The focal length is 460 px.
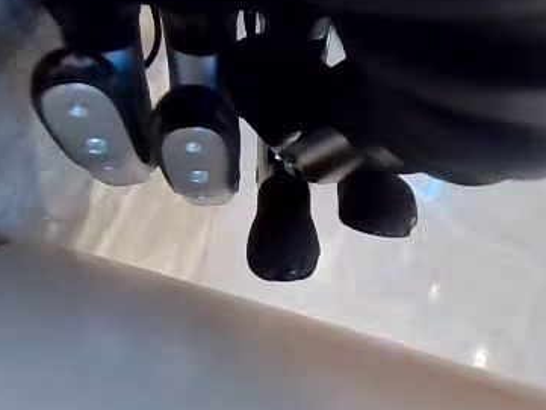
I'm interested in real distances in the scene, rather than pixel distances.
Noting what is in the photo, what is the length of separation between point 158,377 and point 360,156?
0.051m

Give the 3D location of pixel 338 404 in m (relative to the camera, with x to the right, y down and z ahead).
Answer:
(0.011, 0.034, 0.078)

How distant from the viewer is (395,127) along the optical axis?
0.067 meters

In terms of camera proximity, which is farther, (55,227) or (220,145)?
(55,227)

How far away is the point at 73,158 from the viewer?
0.100m

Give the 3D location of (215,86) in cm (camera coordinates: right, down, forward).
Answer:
(-1.2, -2.3, 9.2)

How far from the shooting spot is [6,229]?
0.342 feet

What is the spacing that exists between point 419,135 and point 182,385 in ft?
0.177

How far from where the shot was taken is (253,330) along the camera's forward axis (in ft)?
0.282

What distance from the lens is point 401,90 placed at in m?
0.061

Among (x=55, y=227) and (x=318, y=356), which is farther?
(x=55, y=227)

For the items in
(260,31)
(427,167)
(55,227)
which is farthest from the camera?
(55,227)

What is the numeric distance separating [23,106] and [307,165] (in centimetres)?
6.1

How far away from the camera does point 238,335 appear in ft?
0.277

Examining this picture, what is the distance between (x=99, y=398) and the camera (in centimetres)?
7.1

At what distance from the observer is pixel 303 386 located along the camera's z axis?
0.260ft

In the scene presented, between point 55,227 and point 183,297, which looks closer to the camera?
point 183,297

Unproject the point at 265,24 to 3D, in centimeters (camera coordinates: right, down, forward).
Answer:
(-0.1, -3.4, 8.7)

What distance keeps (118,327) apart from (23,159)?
48mm

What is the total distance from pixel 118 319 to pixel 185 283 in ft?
0.056

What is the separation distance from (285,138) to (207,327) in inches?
1.54

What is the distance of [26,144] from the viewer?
102 mm

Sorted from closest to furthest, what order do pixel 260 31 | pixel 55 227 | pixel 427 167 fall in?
1. pixel 427 167
2. pixel 260 31
3. pixel 55 227
